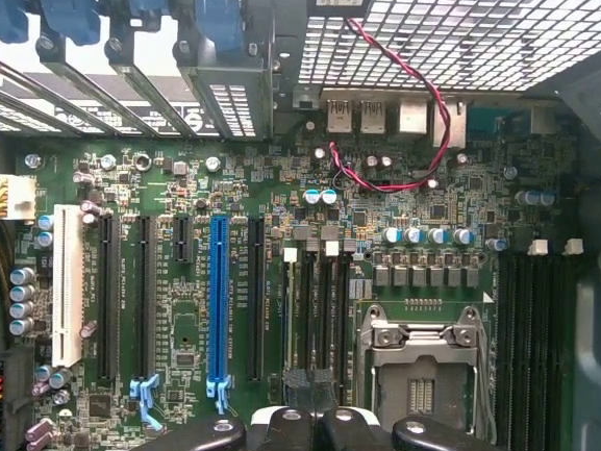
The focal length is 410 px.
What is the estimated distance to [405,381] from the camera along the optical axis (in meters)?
0.238

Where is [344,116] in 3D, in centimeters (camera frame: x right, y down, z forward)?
(2.4, -5.9, 22.2)

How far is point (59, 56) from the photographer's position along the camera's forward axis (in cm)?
12.2

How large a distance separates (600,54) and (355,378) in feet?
0.630

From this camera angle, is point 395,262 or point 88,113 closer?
point 88,113

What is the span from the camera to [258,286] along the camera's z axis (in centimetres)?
23.2

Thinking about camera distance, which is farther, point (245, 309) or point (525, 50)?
point (245, 309)

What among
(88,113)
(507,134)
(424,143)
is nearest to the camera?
(88,113)

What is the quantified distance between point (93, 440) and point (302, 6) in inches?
9.74

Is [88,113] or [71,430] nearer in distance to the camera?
[88,113]

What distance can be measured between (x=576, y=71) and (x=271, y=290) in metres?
0.179

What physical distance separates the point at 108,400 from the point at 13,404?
0.047 m

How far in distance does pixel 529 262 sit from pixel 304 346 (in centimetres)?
13.8

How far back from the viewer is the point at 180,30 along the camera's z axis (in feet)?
0.401

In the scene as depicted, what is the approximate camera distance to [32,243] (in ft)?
0.745

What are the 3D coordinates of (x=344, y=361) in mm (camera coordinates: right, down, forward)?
(25, 79, 237)

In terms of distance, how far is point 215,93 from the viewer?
147 millimetres

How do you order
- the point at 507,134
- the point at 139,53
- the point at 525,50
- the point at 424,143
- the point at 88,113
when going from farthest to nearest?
the point at 507,134 → the point at 424,143 → the point at 88,113 → the point at 525,50 → the point at 139,53

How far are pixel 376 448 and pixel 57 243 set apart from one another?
20.0 cm

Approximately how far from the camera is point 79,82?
0.142 meters

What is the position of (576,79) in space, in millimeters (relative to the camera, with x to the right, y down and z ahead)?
(121, -64, 182)

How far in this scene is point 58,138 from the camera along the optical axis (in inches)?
8.99

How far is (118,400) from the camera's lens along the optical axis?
0.230 metres
